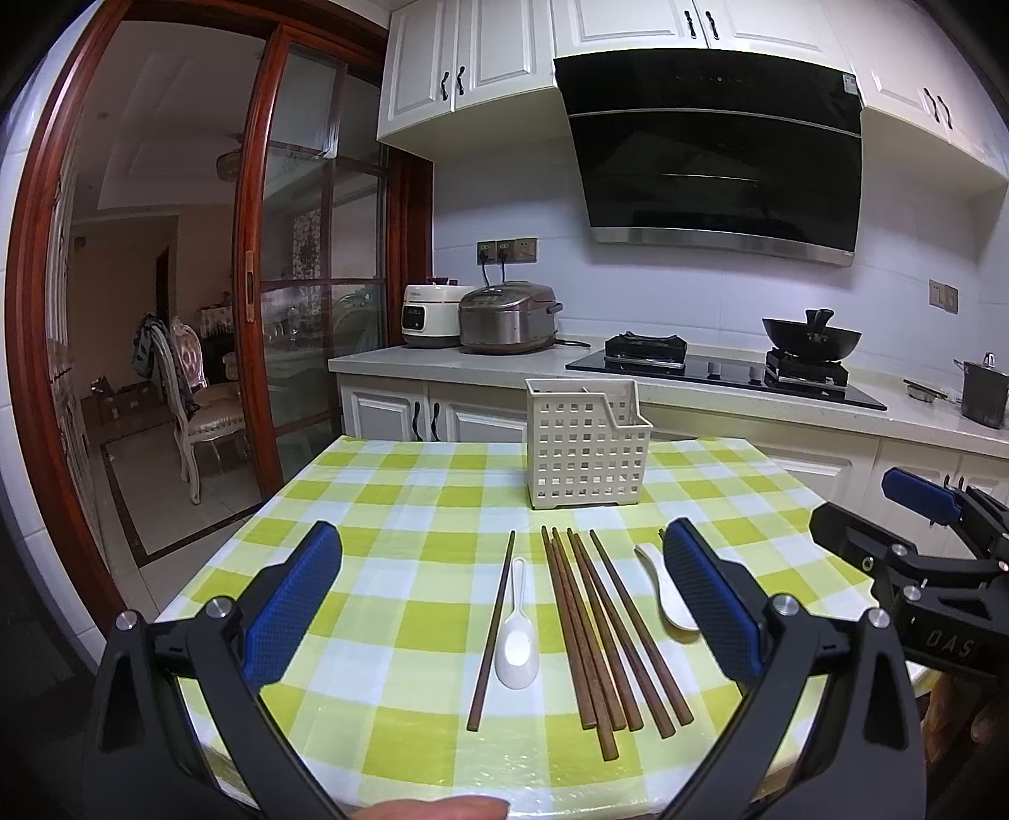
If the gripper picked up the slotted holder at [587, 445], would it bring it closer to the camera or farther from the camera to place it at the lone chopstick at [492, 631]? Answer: Closer.
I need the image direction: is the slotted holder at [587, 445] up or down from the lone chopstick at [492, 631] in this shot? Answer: Up.
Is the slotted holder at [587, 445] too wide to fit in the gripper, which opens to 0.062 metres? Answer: Yes.
